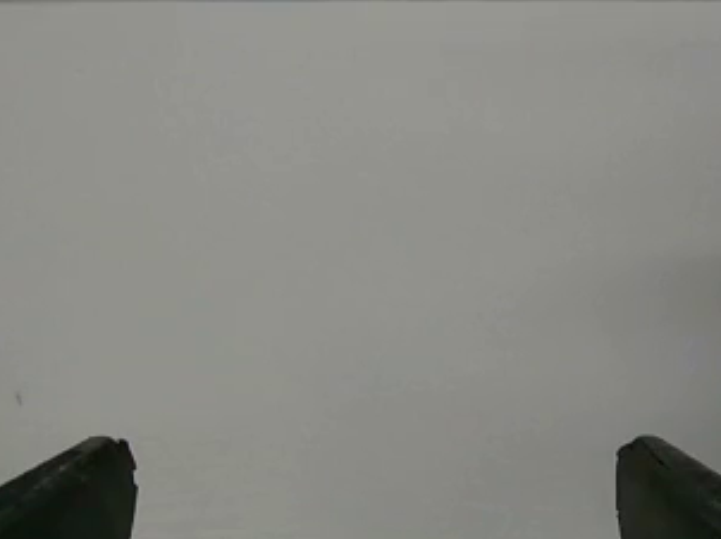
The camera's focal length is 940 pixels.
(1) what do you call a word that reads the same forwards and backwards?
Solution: a palindrome
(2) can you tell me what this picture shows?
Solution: a plain, empty grey-white surface with two dark gripper fingers poking in at the bottom corners.
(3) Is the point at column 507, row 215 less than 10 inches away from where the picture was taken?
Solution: Nope.
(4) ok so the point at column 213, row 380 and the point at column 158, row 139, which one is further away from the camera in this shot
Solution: point at column 158, row 139
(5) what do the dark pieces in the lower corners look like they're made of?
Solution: maybe black plastic or rubber
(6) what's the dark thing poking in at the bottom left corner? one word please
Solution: gripper
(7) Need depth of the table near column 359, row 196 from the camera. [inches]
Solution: 19.3
